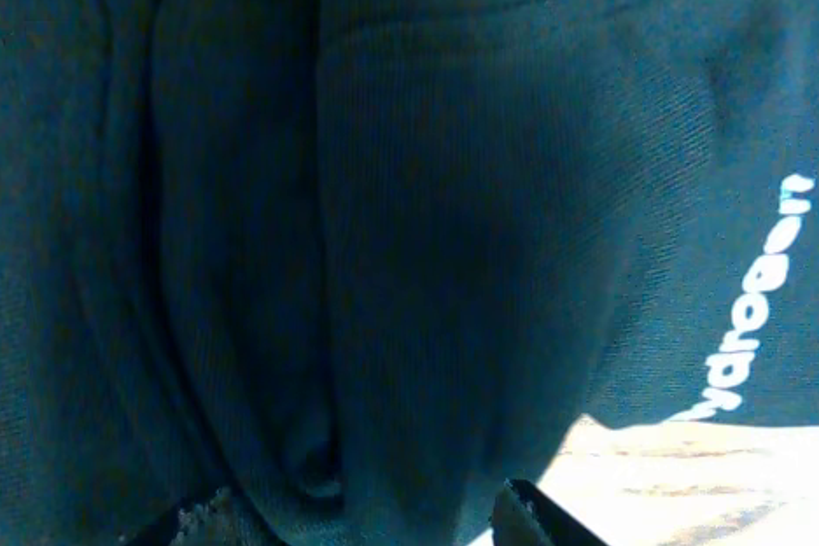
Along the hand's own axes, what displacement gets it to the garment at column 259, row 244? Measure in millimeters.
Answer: 19 left, 36 up and 30 forward
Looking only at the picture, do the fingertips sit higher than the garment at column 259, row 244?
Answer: no
